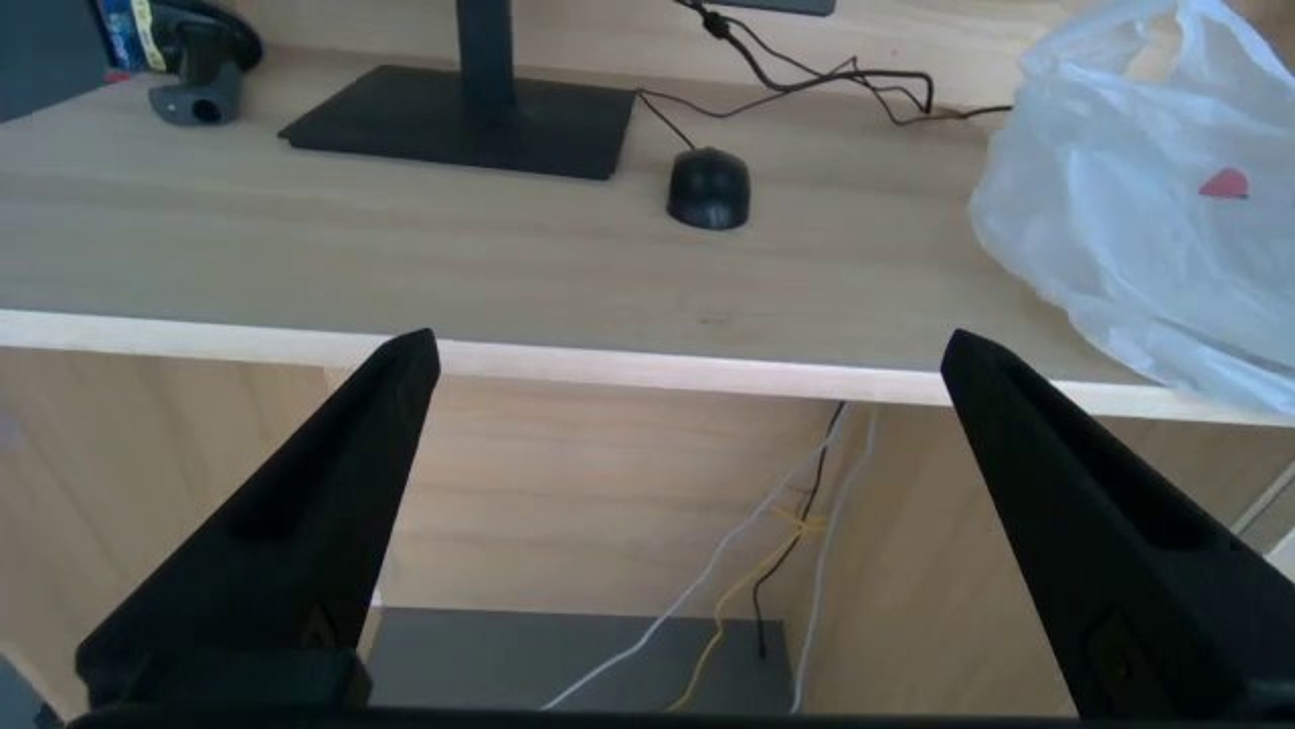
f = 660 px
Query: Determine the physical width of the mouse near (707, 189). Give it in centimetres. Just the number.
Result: 4.9
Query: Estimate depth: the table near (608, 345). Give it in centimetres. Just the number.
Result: 27.0
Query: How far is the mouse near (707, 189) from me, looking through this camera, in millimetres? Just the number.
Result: 389
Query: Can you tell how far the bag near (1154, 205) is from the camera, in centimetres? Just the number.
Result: 28.7
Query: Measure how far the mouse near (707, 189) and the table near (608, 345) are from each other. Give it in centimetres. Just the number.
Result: 16.3
